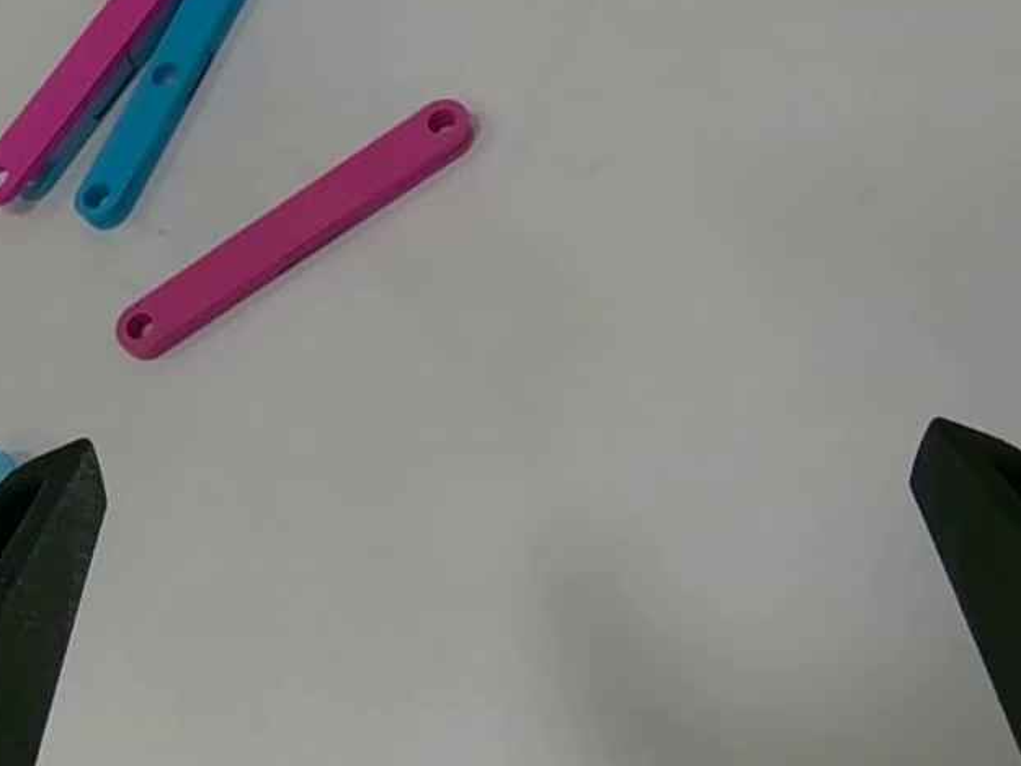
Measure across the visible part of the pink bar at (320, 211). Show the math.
True span ≈ 12.7 cm
Edge pixels: (122, 344), (468, 114)
Span in the image = sqrt((468 - 122)^2 + (344 - 114)^2) = 415 px
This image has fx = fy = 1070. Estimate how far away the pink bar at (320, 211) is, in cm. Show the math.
Distance from the camera = focal length * true span / span in the image = 1070 * 12.7 / 415 = 32.7 cm
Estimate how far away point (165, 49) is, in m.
0.364
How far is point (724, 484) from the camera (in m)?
0.273
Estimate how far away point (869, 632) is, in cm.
25.2
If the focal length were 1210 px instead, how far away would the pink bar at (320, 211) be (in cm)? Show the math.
Distance from the camera = focal length * true span / span in the image = 1210 * 12.7 / 415 = 37.0 cm
